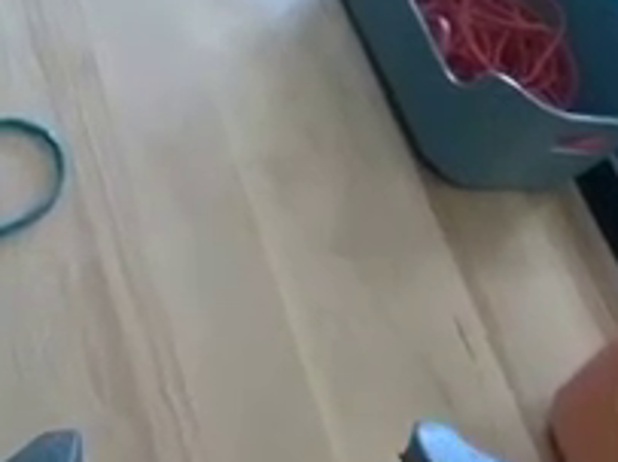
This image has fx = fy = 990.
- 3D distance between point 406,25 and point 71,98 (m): 0.148
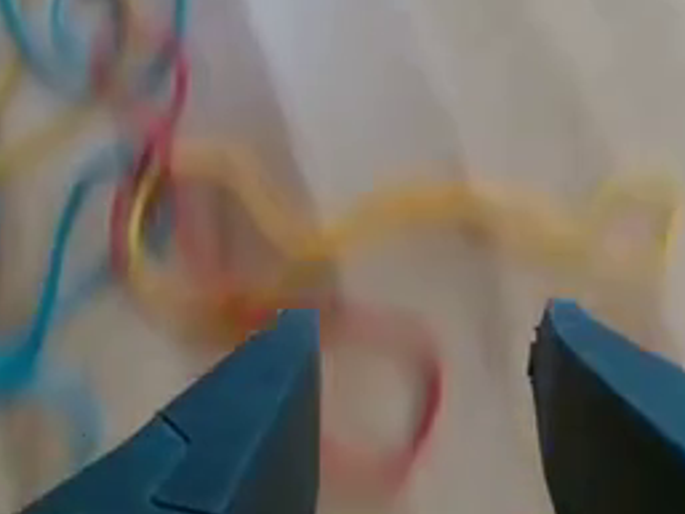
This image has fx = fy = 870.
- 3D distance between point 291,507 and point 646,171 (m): 0.197
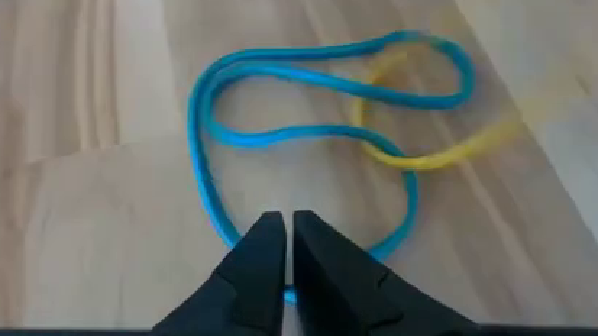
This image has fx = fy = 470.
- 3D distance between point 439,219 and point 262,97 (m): 0.075
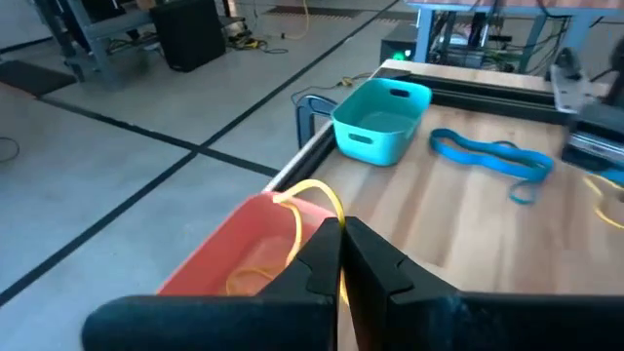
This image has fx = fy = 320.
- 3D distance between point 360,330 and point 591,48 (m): 3.634
